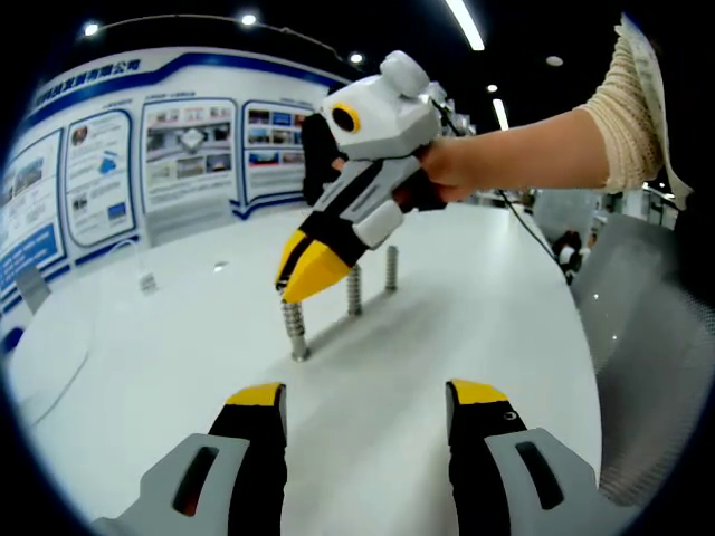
Question: I'm trying to figure out if the surface at [230, 362] or the surface at [368, 97] is closer to the camera. Which?
Answer: The surface at [368, 97] is in front.

Question: What's the distance from my viewpoint to the surface at [273, 190]?
Answer: Its depth is about 223 centimeters.

Question: How far does the surface at [504, 376] lie from the point of view of this shot?
Answer: That's 16 centimeters.

Question: i need the depth for the surface at [339, 116]
Answer: I'd estimate 15 centimeters.

Question: What's the distance from my viewpoint to the surface at [322, 265]?
Answer: The camera is 15 centimeters from the surface at [322, 265].

Question: The surface at [297, 297] is how far from the camera?
Answer: Maybe 16 centimeters.

